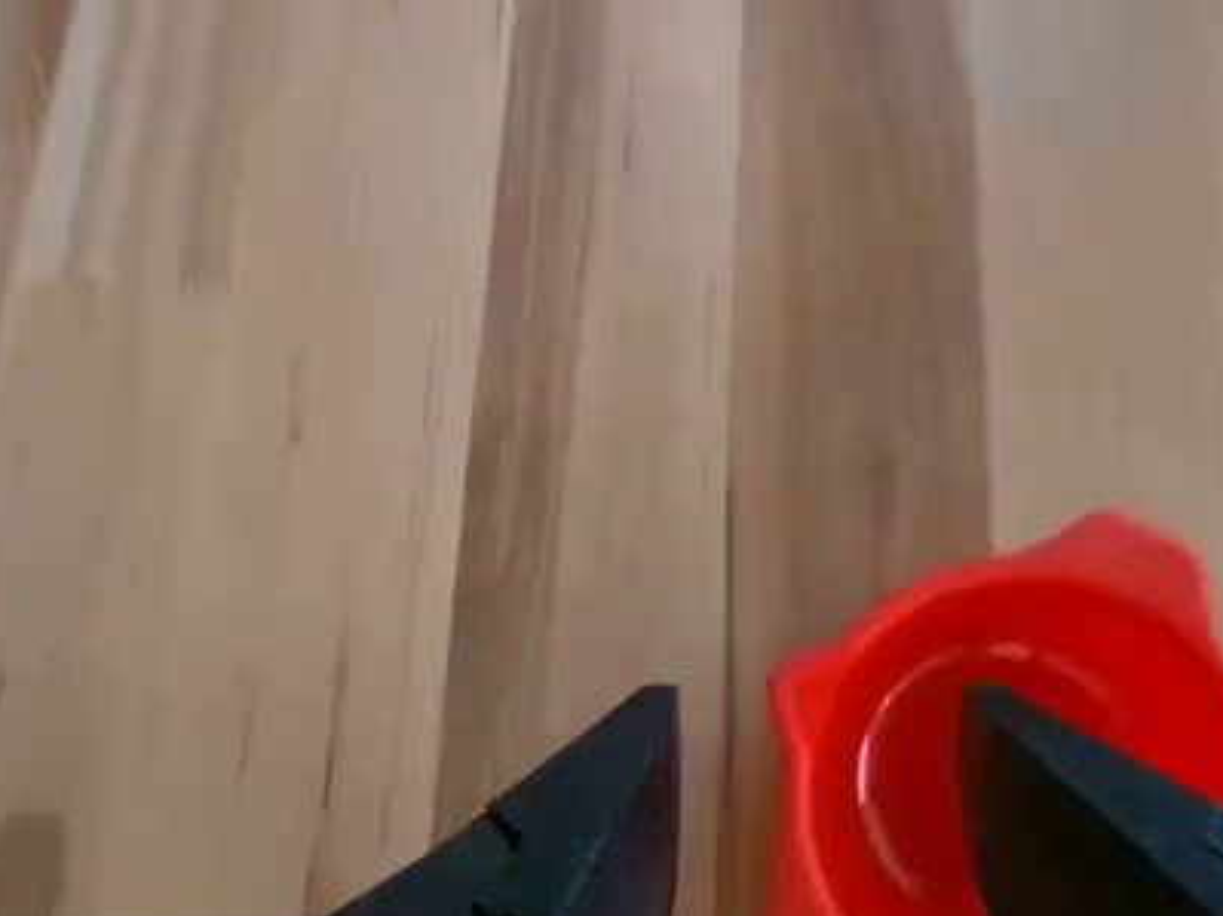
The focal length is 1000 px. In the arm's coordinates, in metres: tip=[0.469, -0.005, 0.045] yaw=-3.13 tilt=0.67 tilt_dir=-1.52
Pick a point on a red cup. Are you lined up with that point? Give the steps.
Red cup: at (1068, 623)
Where the gripper would land, going straight down: (820, 743)
Offset right in the picture ≈ 0.033 m
Offset up in the picture ≈ 0.017 m
Picture right, in the arm's axes = (cos(yaw), sin(yaw)) = (cos(-3.13), sin(-3.13)) = (-1.000, -0.012)
Picture up, in the arm's axes = (-sin(yaw), cos(yaw)) = (0.012, -1.000)
Move = offset right * picture right + offset up * picture up = 0.033 * (-1.000, -0.012) + 0.017 * (0.012, -1.000) = (-0.033, -0.017) m
Goal = tip + move = (0.469, -0.005) + (-0.033, -0.017) = (0.436, -0.022) m
Distance to move = sqrt((-0.033)^2 + (-0.017)^2) = 0.037 m
Lined up (within 0.02 m)? 0.037 >= 0.02, so no
